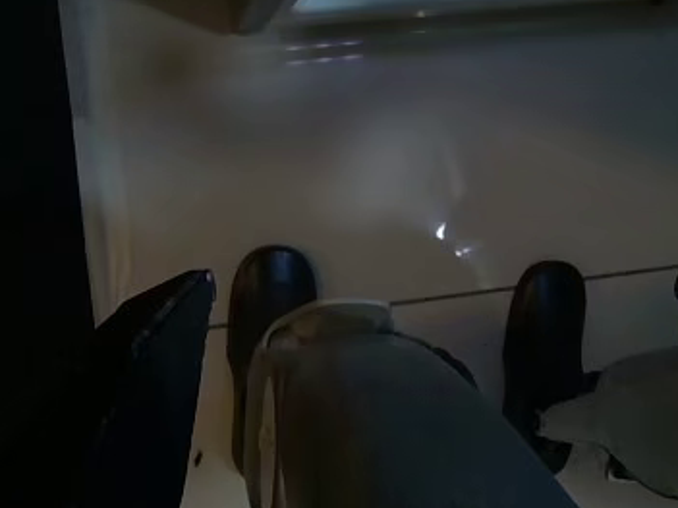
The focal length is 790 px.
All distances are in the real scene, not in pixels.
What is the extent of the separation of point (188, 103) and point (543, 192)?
30.8cm

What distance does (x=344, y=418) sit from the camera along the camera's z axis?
0.22m

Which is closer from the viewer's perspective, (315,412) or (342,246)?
(315,412)

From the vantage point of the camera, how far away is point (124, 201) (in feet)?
2.03

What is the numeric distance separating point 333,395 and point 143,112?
0.42 meters

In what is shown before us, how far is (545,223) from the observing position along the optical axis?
2.233 ft

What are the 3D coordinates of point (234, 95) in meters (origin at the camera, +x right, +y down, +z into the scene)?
(-0.081, -0.125, 0.625)

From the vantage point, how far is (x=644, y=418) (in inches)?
17.85

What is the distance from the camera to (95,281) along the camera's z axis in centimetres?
61.9

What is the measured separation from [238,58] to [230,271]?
6.61 inches

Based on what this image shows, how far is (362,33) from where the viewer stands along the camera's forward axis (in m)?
0.64

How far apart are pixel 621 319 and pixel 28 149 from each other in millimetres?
515

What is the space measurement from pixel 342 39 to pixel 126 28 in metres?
0.17

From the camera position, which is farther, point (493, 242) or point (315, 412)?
point (493, 242)

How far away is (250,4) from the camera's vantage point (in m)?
0.54

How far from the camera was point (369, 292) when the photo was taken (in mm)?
658

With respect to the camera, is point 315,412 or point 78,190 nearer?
point 315,412

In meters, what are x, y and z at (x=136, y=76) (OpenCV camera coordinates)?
(-0.154, -0.136, 0.610)

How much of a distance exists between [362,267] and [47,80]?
0.28m

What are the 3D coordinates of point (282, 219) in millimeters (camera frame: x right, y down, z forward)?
(-44, -28, 641)

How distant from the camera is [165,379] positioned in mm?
94
